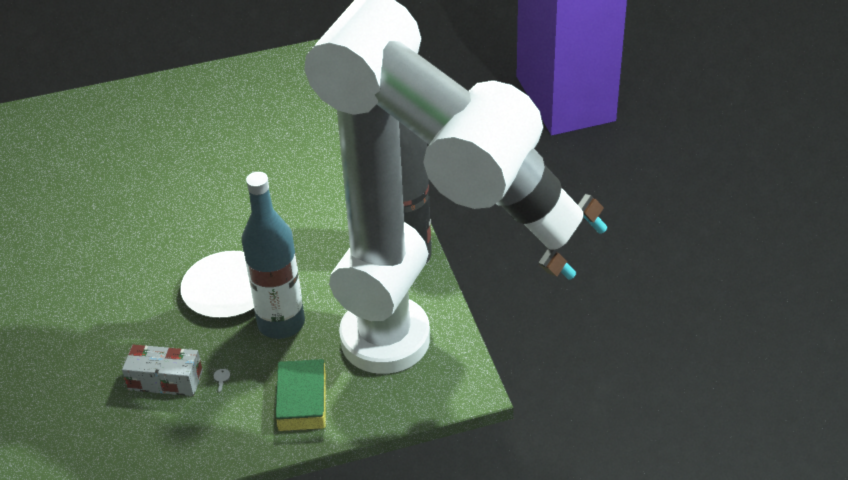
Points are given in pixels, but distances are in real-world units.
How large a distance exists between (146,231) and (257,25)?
1.725 metres

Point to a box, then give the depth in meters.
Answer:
(162,370), 1.889 meters

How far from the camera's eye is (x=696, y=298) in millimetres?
2932

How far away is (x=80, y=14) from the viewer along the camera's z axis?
3.862 meters

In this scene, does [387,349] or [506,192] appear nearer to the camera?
[506,192]

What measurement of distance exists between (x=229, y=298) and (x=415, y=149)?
1.312 ft

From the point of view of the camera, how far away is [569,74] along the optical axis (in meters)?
3.241

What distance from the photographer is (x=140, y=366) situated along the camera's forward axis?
1897mm

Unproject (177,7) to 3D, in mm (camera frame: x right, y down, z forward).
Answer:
(-752, -709, 3871)

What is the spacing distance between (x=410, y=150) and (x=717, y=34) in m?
2.004

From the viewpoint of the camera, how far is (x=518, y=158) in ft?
4.879

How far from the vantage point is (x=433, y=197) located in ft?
10.540

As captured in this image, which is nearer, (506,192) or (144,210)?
(506,192)

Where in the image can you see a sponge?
(301,395)

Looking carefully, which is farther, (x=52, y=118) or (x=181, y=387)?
(x=52, y=118)

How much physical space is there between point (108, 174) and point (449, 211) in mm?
1088

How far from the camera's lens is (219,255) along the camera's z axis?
2.103 metres

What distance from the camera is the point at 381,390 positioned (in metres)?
1.910

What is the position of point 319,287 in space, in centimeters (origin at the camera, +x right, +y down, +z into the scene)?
(-17.0, 7.7, 206.8)
